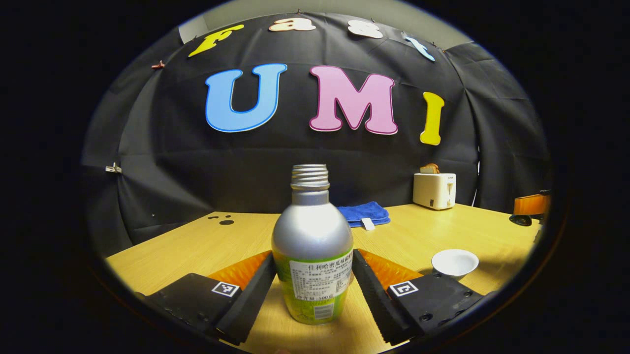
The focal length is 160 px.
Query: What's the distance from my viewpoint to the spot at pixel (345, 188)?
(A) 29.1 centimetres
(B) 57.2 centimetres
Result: B
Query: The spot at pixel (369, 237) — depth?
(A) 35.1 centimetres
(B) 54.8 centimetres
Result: A
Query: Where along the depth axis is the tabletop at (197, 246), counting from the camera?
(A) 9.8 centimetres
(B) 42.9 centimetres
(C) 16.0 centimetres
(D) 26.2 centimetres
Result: D
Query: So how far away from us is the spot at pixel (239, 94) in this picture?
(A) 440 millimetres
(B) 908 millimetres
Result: A
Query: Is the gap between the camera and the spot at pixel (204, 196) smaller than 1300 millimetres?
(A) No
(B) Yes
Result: B
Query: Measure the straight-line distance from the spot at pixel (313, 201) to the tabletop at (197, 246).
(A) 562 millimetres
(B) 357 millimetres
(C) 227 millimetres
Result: B
